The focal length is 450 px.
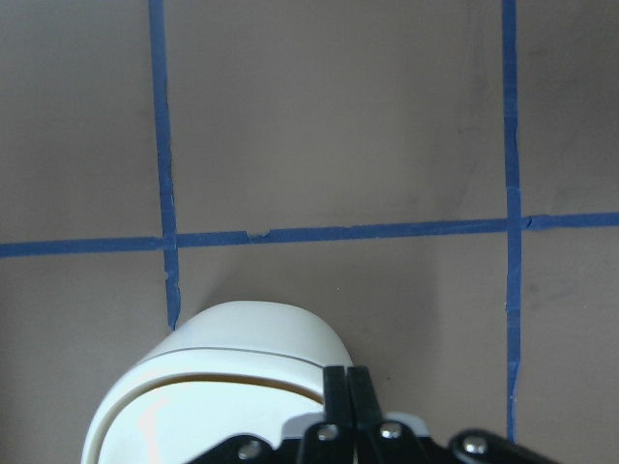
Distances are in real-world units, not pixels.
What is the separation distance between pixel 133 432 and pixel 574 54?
0.349 m

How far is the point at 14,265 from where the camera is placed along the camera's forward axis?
1.024 ft

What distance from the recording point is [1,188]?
307mm

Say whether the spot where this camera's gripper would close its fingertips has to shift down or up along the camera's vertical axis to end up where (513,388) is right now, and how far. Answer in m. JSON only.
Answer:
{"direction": "down", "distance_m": 0.056}

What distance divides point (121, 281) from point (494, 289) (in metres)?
0.264

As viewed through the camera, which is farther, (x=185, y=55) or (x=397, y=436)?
(x=185, y=55)

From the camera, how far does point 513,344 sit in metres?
0.321

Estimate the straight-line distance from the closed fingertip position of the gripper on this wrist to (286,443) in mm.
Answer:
47

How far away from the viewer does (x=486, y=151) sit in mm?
309

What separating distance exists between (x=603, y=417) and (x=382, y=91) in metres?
0.286

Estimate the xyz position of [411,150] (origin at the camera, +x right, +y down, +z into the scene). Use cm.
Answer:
(6.6, -5.4, 30.8)

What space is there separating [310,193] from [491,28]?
16.6 centimetres

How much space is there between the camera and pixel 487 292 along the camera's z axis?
12.50 inches

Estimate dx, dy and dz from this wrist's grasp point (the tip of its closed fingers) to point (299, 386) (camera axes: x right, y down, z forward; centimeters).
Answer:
(-1.8, 1.0, 4.0)

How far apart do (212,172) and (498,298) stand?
0.722 ft

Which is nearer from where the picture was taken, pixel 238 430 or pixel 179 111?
pixel 238 430

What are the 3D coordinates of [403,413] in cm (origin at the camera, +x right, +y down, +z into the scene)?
(6.4, 13.4, 32.4)

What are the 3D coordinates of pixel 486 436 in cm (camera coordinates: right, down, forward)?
(4.1, 5.0, 10.6)

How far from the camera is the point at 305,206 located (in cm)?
31.1

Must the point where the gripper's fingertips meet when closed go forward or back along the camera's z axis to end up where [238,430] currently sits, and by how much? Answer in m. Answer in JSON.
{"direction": "forward", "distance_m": 0.043}

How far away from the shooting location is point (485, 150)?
0.309m

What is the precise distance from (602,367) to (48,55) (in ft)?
1.460

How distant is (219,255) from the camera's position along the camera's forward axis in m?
0.313

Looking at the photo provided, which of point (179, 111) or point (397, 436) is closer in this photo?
point (397, 436)

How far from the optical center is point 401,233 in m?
0.313

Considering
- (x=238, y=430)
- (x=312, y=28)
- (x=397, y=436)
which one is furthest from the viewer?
(x=312, y=28)

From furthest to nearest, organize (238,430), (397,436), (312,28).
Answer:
1. (312,28)
2. (238,430)
3. (397,436)
